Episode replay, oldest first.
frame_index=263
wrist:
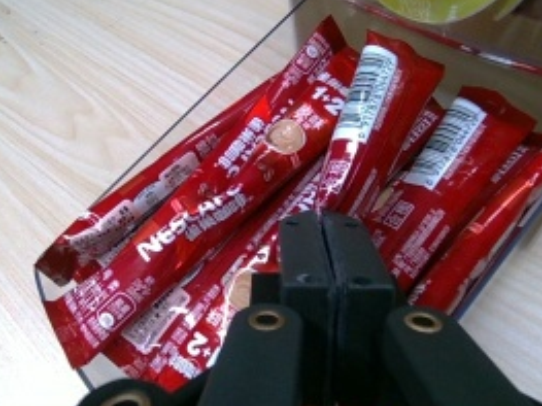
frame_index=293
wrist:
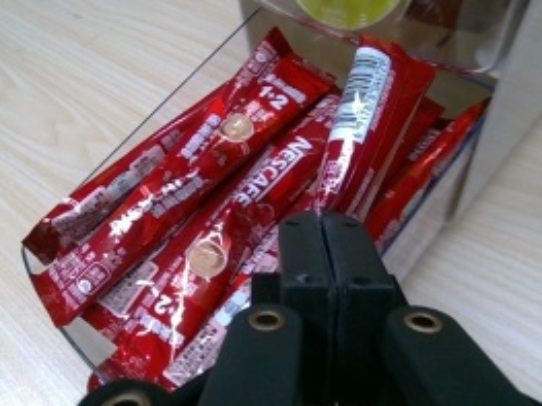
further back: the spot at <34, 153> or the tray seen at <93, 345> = spot at <34, 153>
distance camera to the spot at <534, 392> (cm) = 18.1
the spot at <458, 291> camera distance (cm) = 21.0
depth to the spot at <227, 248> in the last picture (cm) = 17.1
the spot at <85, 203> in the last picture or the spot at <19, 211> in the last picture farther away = spot at <19, 211> in the last picture
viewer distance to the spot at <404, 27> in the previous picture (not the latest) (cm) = 13.9
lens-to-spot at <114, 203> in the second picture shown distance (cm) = 18.8
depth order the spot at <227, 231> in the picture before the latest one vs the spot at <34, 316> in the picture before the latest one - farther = spot at <34, 316> in the picture before the latest one
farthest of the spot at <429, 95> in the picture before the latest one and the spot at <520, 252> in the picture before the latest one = spot at <520, 252> in the picture before the latest one
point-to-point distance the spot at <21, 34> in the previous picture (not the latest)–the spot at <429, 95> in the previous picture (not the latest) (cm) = 34.6
